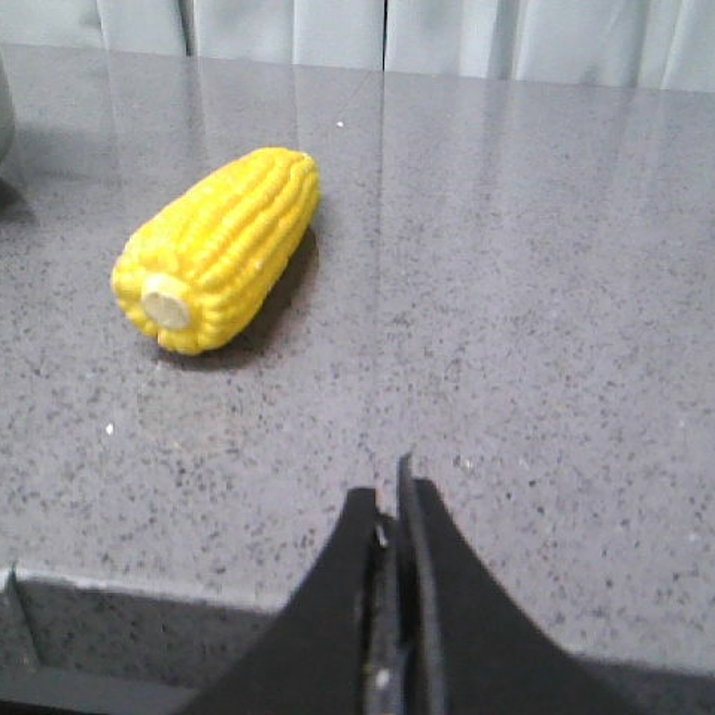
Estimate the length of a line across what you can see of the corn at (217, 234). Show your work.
Real span ~ 5.2 cm
Opposite edges: (184, 193), (265, 294)
Apparent span = sqrt((265 - 184)**2 + (294 - 193)**2) = 129 px
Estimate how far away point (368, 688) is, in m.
0.07
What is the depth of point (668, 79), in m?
0.70
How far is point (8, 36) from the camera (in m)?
0.76
